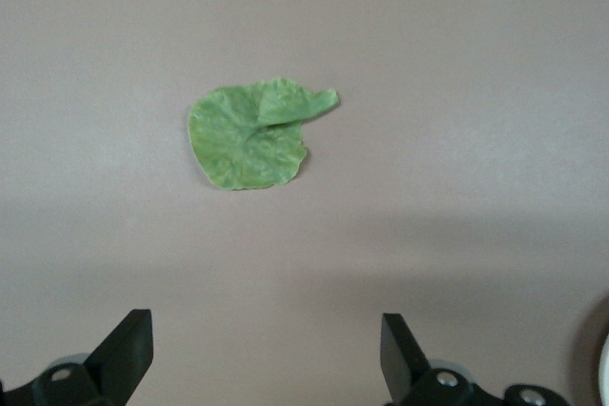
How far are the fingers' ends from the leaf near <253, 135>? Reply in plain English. The gap from the gripper tips to the leaf near <253, 135> is around 241 mm.
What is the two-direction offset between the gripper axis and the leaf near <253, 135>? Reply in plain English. The sideways and vertical offset from the gripper's axis to the leaf near <253, 135> is 27 mm to the left and 91 mm up.
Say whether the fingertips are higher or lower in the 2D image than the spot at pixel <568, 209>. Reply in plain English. In the 2D image, the fingertips appear lower than the spot at pixel <568, 209>.
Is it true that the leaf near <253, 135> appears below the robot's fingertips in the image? No.
